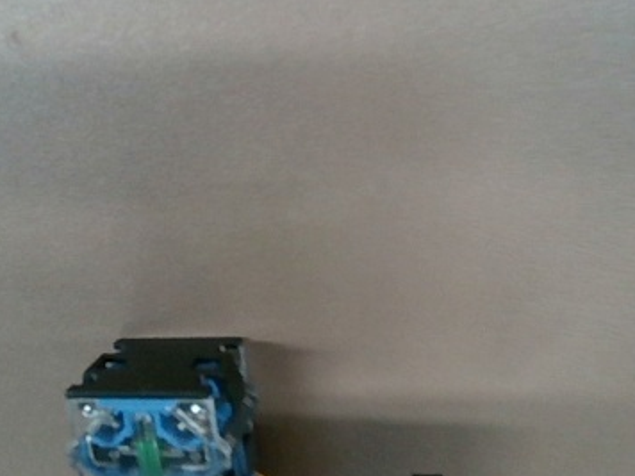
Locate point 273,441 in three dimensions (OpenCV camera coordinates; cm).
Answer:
(-1.1, 5.0, 17.1)

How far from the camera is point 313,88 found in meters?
0.141

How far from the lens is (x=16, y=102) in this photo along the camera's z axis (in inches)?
5.87

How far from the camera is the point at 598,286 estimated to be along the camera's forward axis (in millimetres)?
148

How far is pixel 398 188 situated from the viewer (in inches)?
5.75

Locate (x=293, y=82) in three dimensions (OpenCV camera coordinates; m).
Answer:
(-0.005, -0.032, 0.141)

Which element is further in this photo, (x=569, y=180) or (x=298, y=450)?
(x=298, y=450)

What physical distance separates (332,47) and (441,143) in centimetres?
2.9

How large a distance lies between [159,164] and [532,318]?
8.7cm

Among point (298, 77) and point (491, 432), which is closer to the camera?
point (298, 77)

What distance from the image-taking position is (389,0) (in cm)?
13.5

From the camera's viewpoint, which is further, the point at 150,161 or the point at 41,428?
the point at 41,428

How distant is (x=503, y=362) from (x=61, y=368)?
0.107 meters

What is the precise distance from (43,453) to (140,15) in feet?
0.386

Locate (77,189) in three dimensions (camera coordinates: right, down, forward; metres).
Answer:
(-0.055, -0.011, 0.154)

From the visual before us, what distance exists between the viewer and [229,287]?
0.158m

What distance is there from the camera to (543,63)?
0.135 meters

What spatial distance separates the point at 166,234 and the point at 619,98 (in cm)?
9.7

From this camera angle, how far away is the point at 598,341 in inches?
5.98

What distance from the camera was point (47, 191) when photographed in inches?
6.11

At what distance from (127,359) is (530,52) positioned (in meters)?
0.107
